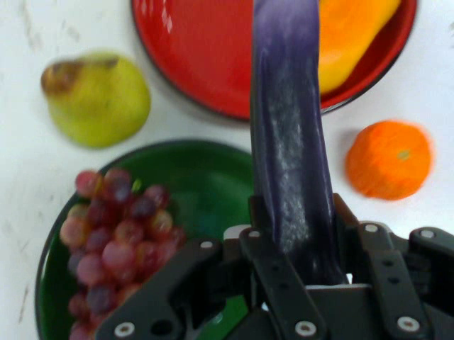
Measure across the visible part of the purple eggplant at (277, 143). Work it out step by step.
True span: about 3.1 cm
Opposite edges: (252, 146), (323, 139)
Apparent span = sqrt((323 - 252)^2 + (146 - 139)^2) = 71 px
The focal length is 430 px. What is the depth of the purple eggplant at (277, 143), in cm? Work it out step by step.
Distance = focal length * true span / apparent span = 430 * 3.1 / 71 = 18.8 cm
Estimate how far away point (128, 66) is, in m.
0.390
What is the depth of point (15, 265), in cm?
37.3
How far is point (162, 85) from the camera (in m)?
0.405
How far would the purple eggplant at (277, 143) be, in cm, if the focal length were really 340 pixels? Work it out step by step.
Distance = focal length * true span / apparent span = 340 * 3.1 / 71 = 14.8 cm
